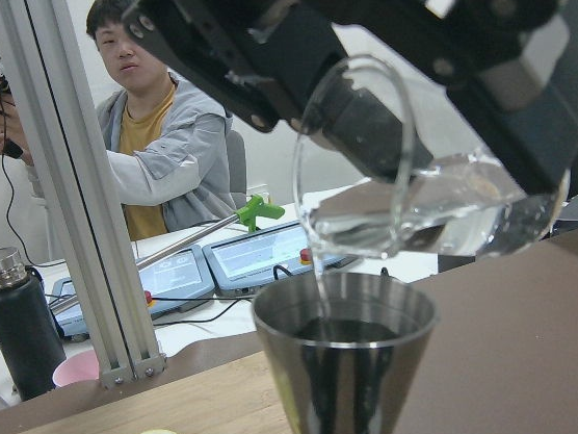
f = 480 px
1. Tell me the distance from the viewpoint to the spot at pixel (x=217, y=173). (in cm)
~132.0cm
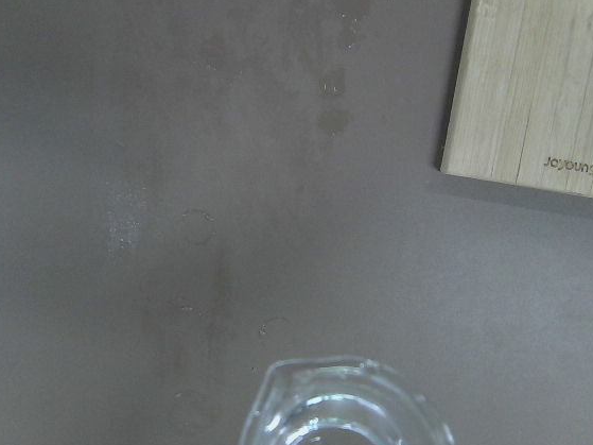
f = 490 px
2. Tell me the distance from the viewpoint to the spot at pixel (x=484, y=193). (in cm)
~45.2cm
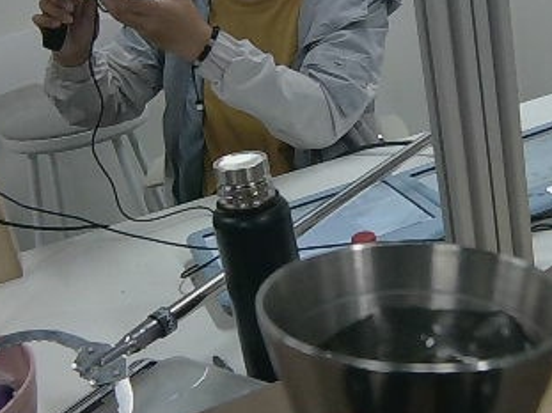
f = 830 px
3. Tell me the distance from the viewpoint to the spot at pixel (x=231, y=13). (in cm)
~148.6cm
